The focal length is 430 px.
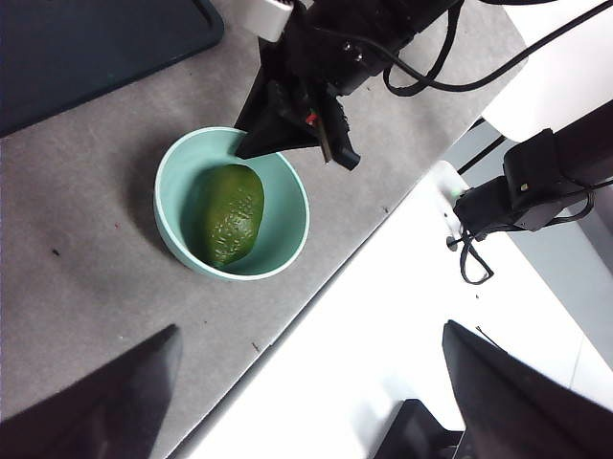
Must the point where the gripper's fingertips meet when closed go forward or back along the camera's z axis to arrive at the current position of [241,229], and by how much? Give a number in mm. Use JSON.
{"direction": "forward", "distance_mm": 199}

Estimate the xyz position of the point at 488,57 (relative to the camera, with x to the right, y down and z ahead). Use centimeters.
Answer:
(30.5, -30.0, 76.0)

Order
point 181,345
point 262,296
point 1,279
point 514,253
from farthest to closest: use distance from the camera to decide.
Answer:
point 514,253 → point 262,296 → point 1,279 → point 181,345

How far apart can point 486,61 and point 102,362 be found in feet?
2.411

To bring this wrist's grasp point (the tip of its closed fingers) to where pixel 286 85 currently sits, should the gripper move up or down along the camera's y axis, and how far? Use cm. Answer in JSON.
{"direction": "up", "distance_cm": 13.3}

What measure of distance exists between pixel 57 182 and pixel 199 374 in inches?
6.65

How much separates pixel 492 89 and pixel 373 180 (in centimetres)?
37.8

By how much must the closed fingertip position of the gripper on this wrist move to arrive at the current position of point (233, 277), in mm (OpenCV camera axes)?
(-54, 2, 165)

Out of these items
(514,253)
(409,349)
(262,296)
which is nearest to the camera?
(262,296)

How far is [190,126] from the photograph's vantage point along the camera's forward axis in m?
0.380

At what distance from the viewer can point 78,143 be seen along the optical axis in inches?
12.64

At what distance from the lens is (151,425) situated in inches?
4.11

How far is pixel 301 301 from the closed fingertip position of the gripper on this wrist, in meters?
0.266

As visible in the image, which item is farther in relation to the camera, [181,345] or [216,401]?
[216,401]

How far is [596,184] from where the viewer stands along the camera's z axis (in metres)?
0.416

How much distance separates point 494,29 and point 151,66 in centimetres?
68.8

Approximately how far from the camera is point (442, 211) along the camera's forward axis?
54.6 cm

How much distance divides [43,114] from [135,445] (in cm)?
29.2

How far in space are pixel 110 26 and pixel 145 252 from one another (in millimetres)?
196

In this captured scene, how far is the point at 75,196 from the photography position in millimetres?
309

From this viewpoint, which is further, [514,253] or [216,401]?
[514,253]

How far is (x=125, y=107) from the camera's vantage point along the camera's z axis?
351mm

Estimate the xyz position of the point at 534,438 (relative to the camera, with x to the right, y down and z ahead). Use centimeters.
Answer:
(4.0, 3.8, 7.9)

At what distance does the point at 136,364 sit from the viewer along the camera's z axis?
97 mm

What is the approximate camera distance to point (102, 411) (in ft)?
0.277

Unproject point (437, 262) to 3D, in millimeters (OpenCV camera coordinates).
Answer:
(144, 38, 508)

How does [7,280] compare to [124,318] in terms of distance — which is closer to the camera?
[7,280]
